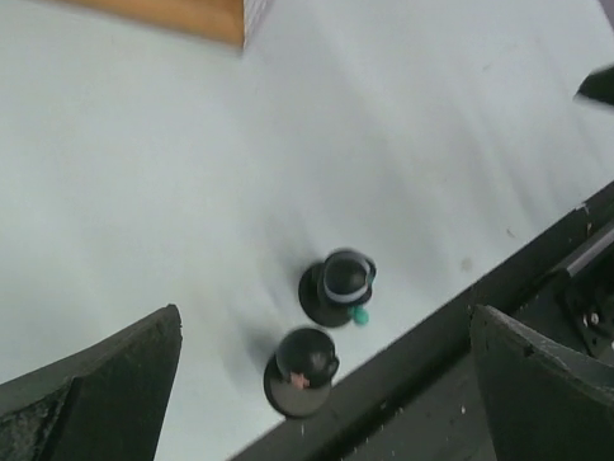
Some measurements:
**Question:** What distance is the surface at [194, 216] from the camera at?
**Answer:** It's 30.7 centimetres away.

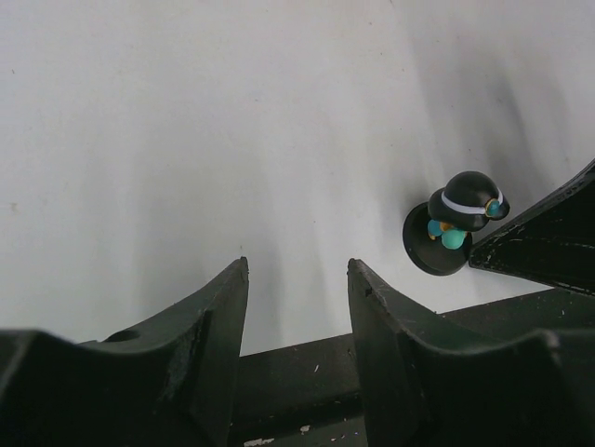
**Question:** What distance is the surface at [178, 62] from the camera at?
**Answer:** It's 21.9 centimetres away.

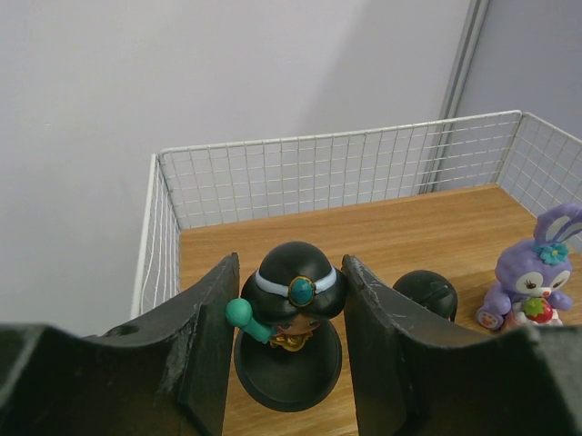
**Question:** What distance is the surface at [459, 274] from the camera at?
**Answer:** It's 24.9 centimetres away.

